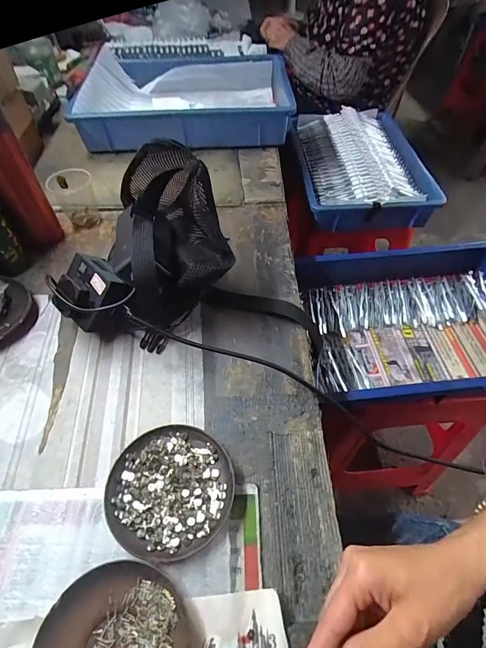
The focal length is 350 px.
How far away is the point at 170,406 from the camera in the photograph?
396 millimetres

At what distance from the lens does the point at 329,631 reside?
0.237m

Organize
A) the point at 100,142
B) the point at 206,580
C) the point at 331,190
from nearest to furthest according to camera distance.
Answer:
1. the point at 206,580
2. the point at 100,142
3. the point at 331,190

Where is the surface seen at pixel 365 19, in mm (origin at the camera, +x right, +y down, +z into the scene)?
(284, -705, 816)

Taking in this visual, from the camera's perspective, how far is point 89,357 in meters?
0.433

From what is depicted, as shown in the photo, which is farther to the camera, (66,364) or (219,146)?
(219,146)

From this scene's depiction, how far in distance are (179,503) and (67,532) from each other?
0.105 m

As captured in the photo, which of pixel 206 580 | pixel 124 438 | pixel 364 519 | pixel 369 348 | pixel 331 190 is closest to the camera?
pixel 206 580

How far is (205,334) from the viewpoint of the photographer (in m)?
0.454

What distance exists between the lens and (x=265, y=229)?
1.842ft

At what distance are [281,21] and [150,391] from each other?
107.1 cm

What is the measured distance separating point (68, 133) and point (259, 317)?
1.950 ft

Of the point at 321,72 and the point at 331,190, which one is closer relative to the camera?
the point at 331,190

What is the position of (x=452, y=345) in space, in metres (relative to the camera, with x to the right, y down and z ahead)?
(0.366, 0.038, 0.617)

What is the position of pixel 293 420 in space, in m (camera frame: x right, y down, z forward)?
(0.055, 0.104, 0.382)

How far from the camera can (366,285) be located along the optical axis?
2.238ft

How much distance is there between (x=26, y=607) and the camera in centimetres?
28.9

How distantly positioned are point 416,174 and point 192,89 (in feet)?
1.859

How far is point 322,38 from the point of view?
2.960ft

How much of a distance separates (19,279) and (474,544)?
60.5 cm

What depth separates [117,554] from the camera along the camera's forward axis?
0.977 ft

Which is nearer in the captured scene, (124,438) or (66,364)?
(124,438)

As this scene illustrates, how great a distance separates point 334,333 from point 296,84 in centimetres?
84.6
